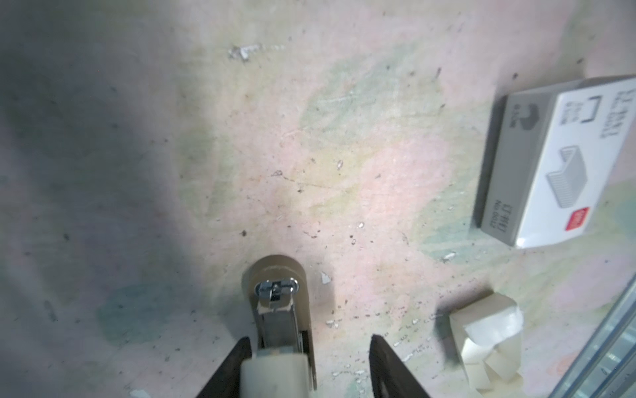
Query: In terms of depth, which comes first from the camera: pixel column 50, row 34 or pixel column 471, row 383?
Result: pixel column 50, row 34
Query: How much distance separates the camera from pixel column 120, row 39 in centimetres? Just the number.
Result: 6.5
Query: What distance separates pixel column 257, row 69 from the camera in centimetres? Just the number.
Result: 7.1
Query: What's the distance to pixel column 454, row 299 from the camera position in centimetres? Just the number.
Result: 12.7
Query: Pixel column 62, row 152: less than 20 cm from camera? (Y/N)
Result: Y
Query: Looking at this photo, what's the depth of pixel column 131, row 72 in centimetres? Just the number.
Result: 6.8
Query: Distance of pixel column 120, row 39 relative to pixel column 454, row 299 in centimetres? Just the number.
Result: 17.7
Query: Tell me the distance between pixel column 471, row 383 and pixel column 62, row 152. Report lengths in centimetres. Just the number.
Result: 23.4
